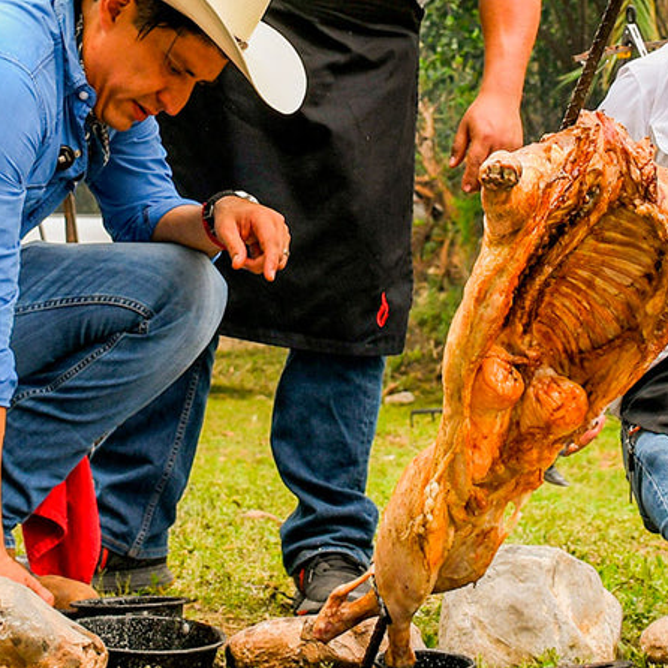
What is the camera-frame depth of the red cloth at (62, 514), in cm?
337.5
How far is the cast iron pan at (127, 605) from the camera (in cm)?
295.1
